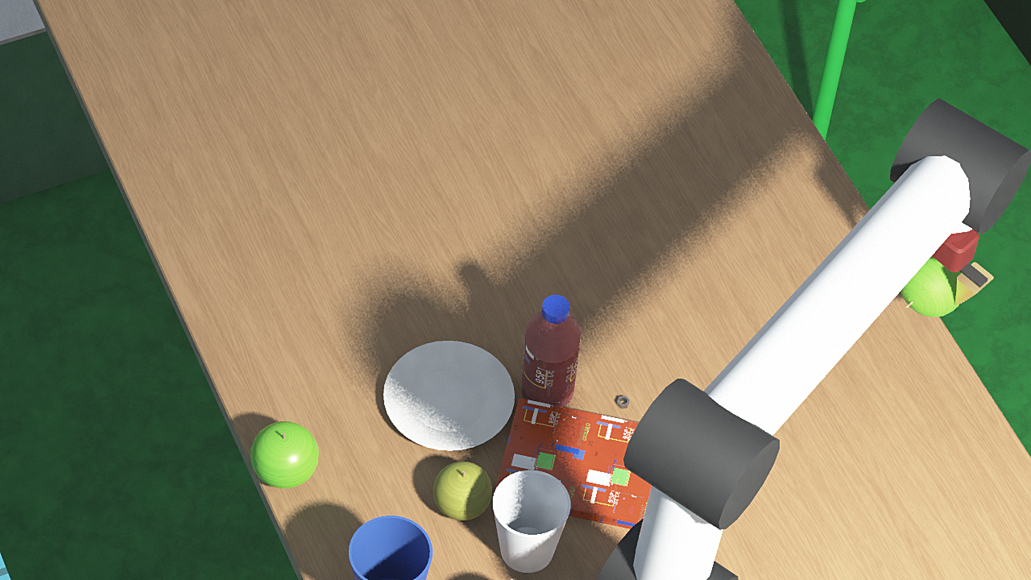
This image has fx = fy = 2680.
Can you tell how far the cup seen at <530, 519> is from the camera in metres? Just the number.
2.96
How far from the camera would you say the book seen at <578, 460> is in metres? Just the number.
3.01
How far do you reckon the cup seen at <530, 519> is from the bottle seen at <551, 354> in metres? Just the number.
0.18
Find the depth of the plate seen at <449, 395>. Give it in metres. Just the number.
3.06
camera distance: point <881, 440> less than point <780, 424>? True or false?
False.
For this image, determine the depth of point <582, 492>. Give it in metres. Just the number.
2.98
